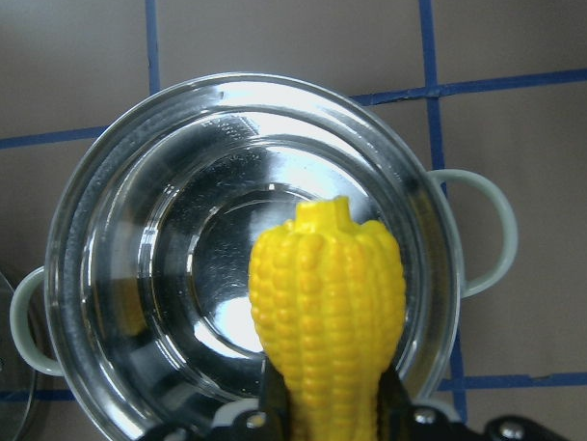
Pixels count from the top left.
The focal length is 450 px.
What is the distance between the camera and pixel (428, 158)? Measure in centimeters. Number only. 37.2
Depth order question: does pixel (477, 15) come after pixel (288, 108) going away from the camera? yes
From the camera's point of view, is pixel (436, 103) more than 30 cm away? yes
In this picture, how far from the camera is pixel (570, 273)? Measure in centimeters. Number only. 35.1
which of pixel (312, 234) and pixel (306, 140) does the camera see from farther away pixel (306, 140)
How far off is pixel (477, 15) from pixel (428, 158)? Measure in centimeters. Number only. 12.6
